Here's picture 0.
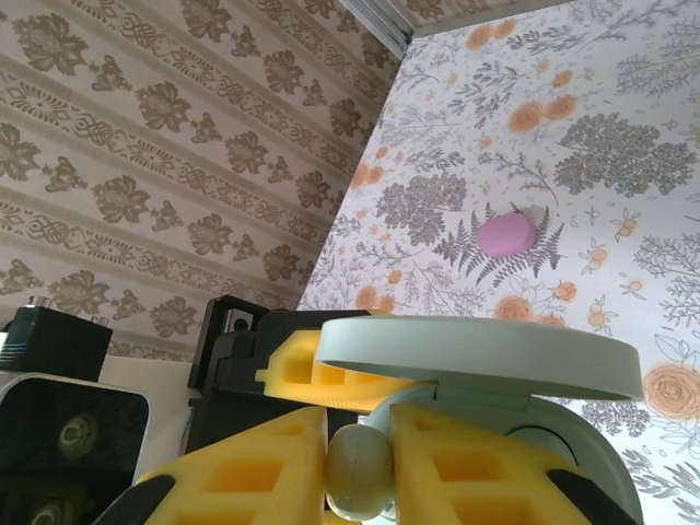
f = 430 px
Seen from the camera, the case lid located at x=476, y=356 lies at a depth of 63 millimetres.
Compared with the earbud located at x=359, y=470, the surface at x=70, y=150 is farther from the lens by 457 millimetres.
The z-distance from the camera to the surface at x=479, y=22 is 618 millimetres.
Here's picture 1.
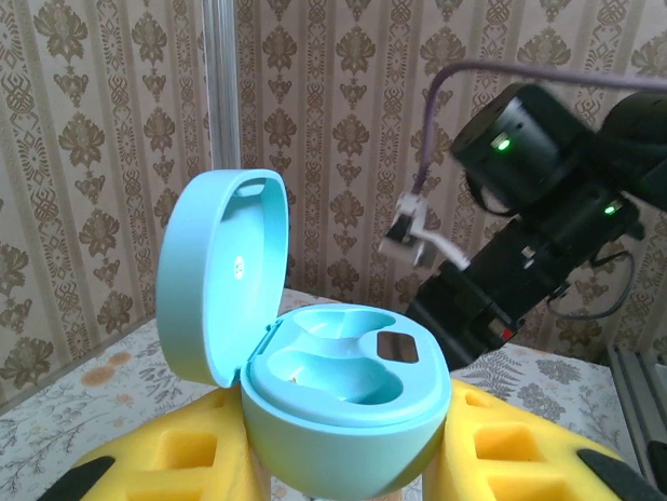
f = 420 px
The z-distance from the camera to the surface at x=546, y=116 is 263 millimetres.
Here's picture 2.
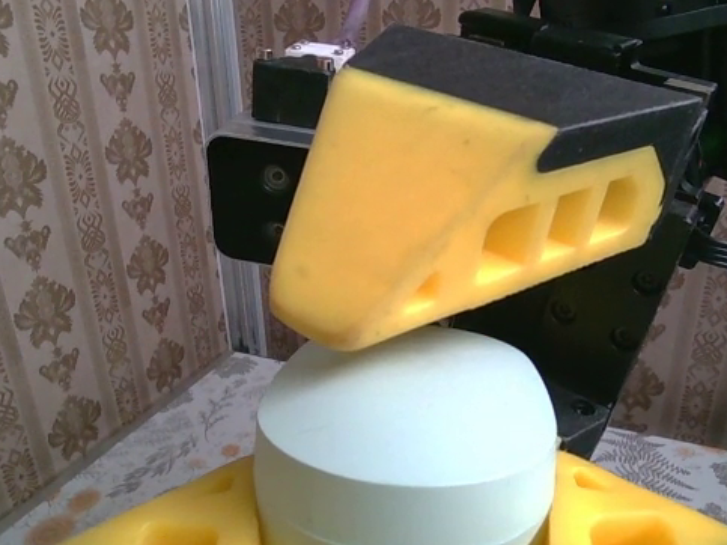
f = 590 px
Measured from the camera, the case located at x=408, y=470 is 62 millimetres away.
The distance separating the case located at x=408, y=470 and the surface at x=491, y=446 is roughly 10 millimetres.
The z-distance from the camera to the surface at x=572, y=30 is 125 millimetres.
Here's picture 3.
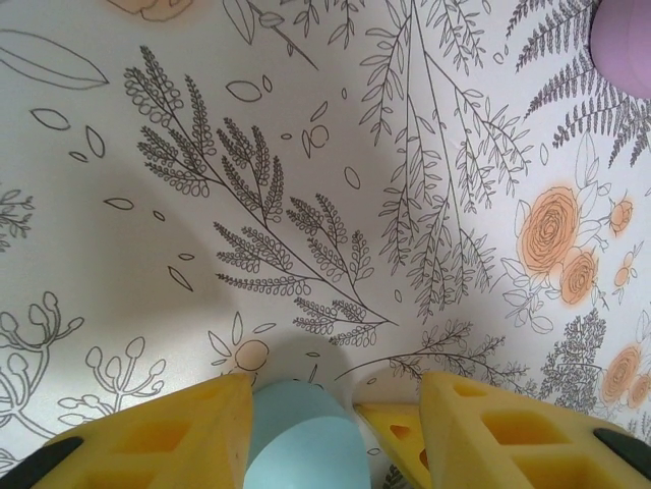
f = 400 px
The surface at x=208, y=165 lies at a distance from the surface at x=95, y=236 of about 31 millimetres.
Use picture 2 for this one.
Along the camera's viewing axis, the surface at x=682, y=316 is 627 millimetres out.
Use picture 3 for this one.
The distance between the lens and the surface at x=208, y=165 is 99 millimetres.
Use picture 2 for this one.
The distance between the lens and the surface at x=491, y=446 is 65 millimetres.
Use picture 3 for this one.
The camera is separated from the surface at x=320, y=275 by 124 millimetres.
